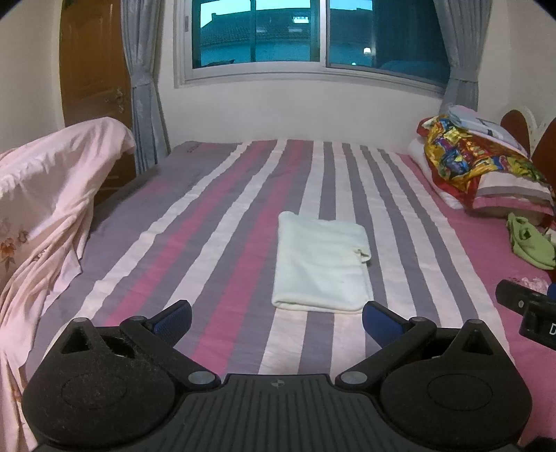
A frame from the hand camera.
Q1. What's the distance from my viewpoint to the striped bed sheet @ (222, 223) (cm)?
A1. ~69 cm

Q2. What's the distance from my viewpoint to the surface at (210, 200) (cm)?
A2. ~80 cm

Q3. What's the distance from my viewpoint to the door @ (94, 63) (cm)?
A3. ~116 cm

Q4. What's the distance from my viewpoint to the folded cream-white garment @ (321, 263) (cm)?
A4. ~51 cm

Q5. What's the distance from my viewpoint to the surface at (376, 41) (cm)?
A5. ~109 cm

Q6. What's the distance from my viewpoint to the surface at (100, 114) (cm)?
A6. ~139 cm

